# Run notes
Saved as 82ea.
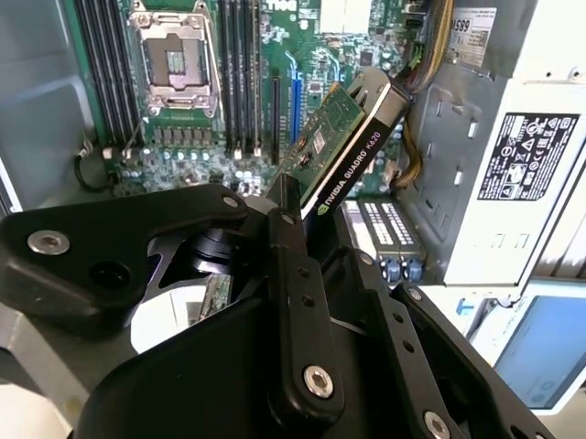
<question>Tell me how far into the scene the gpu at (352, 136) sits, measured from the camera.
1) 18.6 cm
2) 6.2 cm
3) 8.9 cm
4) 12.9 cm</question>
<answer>4</answer>
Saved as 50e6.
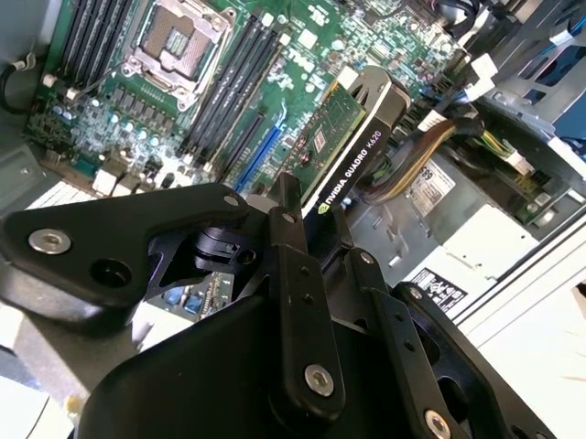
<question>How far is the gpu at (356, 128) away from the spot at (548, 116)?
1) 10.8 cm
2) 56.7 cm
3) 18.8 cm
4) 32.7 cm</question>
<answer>3</answer>
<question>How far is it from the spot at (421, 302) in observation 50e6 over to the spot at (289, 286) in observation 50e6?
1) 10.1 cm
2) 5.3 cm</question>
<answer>2</answer>
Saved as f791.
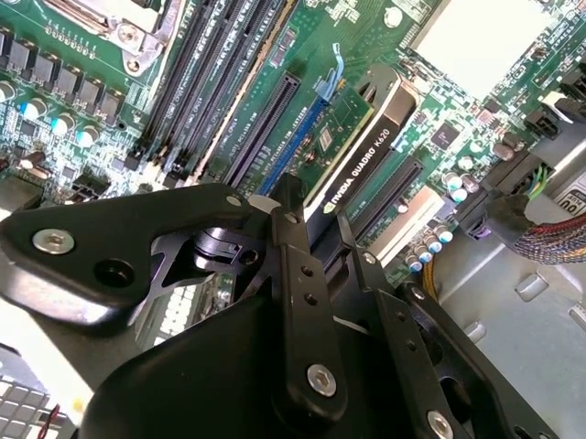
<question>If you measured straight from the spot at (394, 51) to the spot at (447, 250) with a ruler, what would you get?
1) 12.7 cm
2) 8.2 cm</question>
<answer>1</answer>
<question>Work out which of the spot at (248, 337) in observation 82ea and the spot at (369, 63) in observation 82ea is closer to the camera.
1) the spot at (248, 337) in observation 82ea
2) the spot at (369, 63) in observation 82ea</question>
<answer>1</answer>
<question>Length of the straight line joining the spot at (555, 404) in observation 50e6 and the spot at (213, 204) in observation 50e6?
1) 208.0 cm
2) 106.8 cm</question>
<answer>2</answer>
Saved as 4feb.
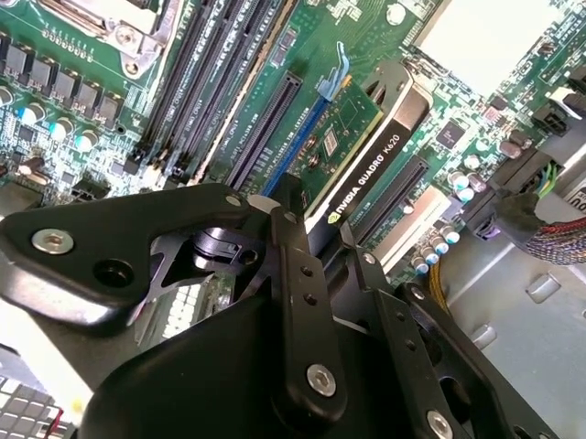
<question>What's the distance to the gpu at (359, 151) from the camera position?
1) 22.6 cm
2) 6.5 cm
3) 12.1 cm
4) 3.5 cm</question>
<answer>3</answer>
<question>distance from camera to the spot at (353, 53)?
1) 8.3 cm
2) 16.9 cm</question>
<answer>2</answer>
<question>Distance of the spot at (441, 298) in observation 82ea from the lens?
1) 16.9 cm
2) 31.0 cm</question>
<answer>2</answer>
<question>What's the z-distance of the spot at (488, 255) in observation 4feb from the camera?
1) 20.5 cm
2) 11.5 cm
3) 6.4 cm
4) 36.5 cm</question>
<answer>1</answer>
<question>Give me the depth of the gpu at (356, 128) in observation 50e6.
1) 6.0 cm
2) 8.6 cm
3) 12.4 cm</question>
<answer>3</answer>
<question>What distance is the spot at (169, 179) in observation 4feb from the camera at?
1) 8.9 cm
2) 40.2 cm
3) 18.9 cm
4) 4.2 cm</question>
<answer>3</answer>
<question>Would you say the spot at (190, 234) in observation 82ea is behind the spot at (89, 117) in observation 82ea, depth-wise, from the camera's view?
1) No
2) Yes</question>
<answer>1</answer>
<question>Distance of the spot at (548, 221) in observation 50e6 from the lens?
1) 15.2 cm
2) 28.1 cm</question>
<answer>2</answer>
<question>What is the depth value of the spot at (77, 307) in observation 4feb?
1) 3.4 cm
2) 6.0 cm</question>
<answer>2</answer>
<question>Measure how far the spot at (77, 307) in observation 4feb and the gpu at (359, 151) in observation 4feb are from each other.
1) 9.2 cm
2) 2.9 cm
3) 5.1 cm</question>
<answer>1</answer>
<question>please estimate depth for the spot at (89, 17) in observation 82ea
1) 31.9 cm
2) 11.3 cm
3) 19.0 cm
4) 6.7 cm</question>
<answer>1</answer>
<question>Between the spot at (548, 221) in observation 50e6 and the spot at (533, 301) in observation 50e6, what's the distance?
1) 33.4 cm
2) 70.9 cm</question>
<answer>1</answer>
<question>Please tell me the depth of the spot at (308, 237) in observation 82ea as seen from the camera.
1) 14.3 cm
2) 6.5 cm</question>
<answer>1</answer>
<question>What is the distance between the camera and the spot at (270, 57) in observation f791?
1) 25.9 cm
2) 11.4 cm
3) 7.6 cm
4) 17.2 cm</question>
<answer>4</answer>
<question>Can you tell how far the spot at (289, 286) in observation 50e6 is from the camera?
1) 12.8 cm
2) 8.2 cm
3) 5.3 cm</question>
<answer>2</answer>
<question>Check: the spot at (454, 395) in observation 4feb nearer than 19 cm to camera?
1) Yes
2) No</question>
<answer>1</answer>
